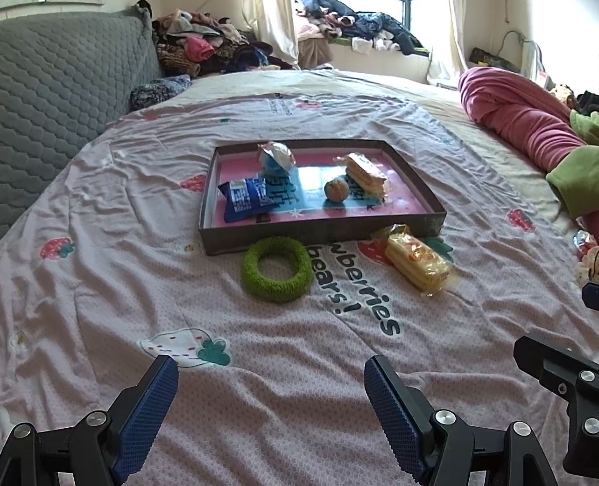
Of the spot at pixel (334, 49) and the blue snack packet @ (244, 199), the one with the larger depth is the spot at pixel (334, 49).
In the depth comparison of the yellow snack pack @ (416, 261) and the dark shallow tray @ (316, 231), the closer one is the yellow snack pack.
From the lens, the wrapped cake bar @ (366, 175) is about 405 mm away.
The camera is separated from the white-and-blue wrapped ball @ (276, 158) by 403 mm.
The walnut @ (334, 190) appears at a camera distance of 375 mm.
